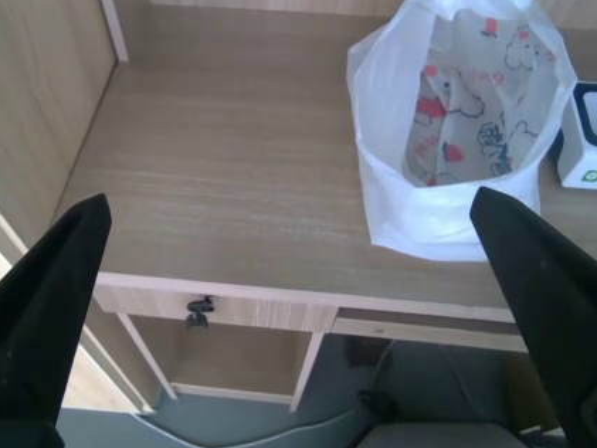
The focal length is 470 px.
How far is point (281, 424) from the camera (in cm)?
104.6
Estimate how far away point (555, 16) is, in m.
0.681
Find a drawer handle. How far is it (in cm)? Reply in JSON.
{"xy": [196, 319], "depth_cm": 52.6}
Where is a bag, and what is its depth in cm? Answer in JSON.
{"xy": [461, 77], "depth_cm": 60.7}
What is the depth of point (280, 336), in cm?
103.9
